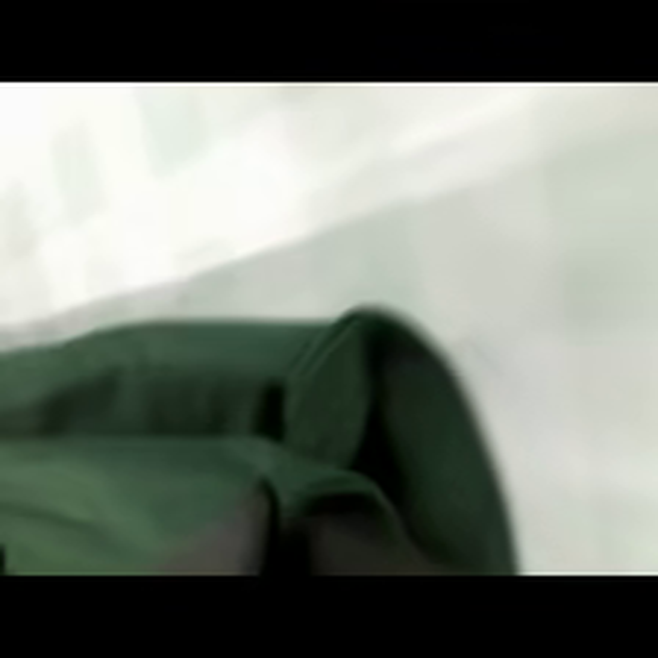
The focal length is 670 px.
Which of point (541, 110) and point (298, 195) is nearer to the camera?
point (541, 110)

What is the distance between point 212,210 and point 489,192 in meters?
0.115

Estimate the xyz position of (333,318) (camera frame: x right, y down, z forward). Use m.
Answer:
(0.015, -0.015, 0.215)

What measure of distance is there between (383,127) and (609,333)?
0.269ft

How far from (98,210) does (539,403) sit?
22.2cm

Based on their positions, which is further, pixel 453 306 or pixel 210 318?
pixel 210 318

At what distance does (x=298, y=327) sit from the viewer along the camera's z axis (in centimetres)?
22.3

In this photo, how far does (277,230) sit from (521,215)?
0.089 meters

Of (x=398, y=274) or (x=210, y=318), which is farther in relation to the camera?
(x=210, y=318)

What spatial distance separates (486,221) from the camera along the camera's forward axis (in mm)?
168

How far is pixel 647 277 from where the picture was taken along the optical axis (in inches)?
5.67

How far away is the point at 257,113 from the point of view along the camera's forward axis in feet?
0.727

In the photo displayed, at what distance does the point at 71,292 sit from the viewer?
1.148 feet

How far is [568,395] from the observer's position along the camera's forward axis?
0.535 ft

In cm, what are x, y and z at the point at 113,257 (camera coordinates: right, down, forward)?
(-8.0, -5.0, 31.1)

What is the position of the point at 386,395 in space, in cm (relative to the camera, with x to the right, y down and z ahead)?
(2.9, 0.8, 19.3)

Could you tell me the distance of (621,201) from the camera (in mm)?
146

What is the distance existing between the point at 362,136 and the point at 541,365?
8.1 centimetres

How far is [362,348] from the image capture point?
19.7 cm

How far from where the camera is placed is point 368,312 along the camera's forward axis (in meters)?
0.204

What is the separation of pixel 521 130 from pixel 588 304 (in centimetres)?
4.4
